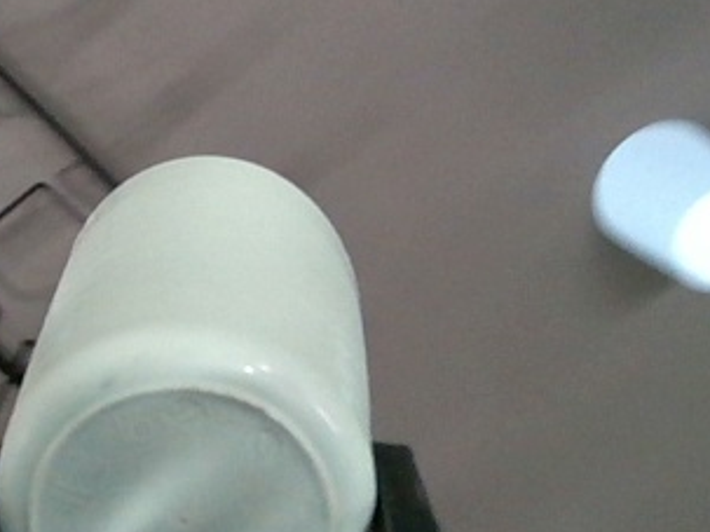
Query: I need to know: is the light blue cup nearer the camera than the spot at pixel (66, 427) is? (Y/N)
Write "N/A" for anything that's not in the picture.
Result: N.
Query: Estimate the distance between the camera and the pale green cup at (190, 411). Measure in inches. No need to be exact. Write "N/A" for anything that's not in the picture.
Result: Roughly 5in.
